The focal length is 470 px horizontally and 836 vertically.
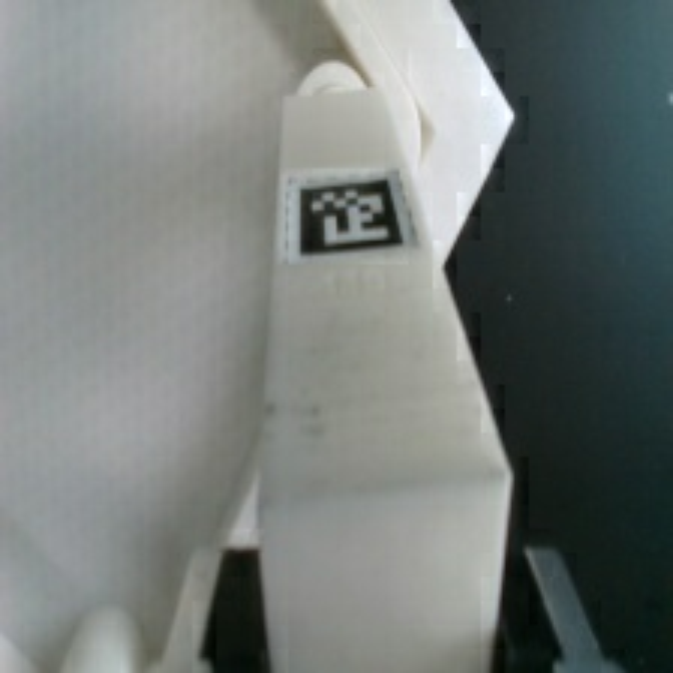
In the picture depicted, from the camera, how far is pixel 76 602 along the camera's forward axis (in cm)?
21.0

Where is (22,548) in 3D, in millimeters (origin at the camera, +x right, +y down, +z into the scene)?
(-137, 53, 204)

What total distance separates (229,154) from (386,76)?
65 millimetres

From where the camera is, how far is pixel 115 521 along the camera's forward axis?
0.206m

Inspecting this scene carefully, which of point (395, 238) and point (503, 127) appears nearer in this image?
point (395, 238)

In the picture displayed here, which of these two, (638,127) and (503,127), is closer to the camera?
(503,127)

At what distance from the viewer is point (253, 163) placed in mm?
188

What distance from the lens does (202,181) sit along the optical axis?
0.616ft

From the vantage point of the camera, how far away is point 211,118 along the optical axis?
0.606ft

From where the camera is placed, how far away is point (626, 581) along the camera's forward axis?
0.239 m

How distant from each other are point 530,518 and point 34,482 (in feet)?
0.730

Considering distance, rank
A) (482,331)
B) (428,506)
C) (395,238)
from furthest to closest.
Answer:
(482,331) > (395,238) > (428,506)

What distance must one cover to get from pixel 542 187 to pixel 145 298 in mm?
169

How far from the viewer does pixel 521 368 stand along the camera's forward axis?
21.7 cm

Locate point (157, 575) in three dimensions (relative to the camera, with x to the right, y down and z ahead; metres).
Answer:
(-0.081, 0.061, 0.211)

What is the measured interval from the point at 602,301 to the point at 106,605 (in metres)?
0.235

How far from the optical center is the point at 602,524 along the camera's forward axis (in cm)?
23.3

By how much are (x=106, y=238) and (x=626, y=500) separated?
0.804 feet

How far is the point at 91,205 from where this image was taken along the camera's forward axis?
18.6 cm

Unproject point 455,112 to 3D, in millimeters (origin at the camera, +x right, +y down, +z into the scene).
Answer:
(40, -43, 167)

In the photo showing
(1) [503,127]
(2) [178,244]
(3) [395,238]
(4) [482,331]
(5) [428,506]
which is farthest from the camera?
(4) [482,331]

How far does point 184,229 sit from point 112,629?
10.3 cm
